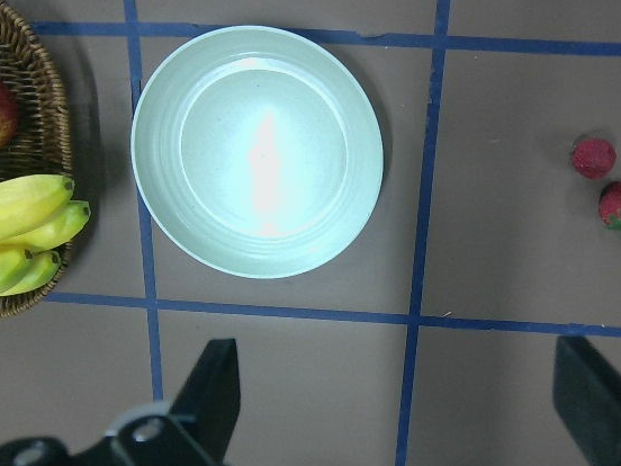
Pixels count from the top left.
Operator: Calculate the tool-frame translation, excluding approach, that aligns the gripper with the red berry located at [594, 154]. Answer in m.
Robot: Right 0.163 meters, up 0.037 meters
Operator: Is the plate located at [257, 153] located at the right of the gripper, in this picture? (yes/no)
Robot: No
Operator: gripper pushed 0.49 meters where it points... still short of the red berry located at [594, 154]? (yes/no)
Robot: No
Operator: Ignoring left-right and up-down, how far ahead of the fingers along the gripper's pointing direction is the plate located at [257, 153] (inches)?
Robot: 11.1 inches
